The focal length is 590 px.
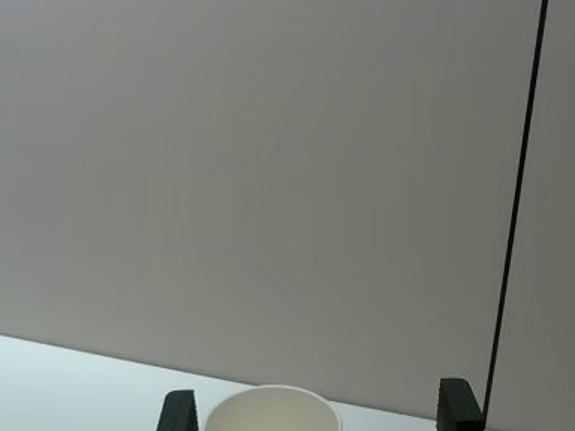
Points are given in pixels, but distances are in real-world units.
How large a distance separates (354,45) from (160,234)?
255mm

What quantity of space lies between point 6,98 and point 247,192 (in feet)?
0.825

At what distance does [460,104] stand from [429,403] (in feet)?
0.915

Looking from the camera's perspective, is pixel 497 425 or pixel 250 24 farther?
pixel 497 425

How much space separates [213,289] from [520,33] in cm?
35.2

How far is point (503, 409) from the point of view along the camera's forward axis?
0.525 metres

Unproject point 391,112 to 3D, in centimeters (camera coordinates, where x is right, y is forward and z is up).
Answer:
(8.4, 47.5, 8.2)

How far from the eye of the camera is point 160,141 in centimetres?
54.2

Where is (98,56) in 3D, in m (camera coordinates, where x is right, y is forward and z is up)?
(-0.168, 0.531, 0.142)

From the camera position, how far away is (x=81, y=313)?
62.9cm

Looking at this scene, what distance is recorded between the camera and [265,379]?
1.952ft

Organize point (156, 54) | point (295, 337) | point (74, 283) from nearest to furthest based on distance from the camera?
point (156, 54), point (295, 337), point (74, 283)

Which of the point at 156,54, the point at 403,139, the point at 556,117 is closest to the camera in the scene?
the point at 556,117

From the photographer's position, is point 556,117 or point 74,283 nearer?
point 556,117

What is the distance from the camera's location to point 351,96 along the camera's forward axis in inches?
18.90

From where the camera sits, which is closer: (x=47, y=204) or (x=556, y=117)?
(x=556, y=117)

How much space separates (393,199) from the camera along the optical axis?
49.7cm

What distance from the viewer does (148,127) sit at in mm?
540

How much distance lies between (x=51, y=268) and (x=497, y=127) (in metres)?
0.460

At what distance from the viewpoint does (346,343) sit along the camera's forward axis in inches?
21.85

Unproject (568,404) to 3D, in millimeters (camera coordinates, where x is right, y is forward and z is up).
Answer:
(246, 504, -166)

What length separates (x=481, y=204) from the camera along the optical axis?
475 millimetres

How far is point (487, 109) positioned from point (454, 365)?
9.08 inches
